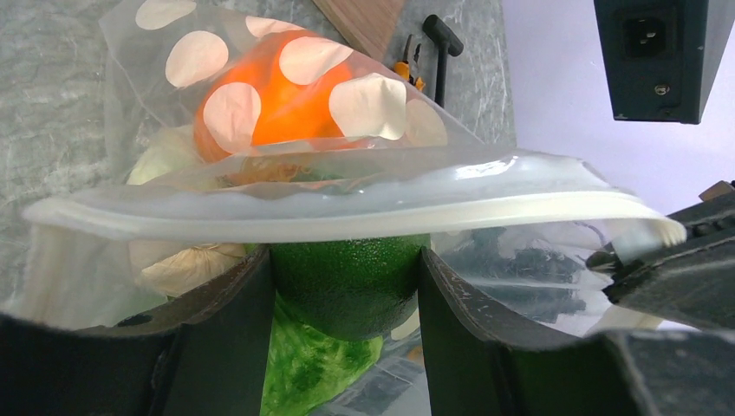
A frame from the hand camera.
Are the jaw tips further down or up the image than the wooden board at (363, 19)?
The jaw tips are further down in the image.
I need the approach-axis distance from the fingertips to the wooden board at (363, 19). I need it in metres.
Estimated 0.305 metres.
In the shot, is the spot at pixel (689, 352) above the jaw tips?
No.
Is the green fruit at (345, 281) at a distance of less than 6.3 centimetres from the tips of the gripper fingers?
Yes
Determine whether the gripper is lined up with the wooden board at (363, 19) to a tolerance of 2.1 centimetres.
No
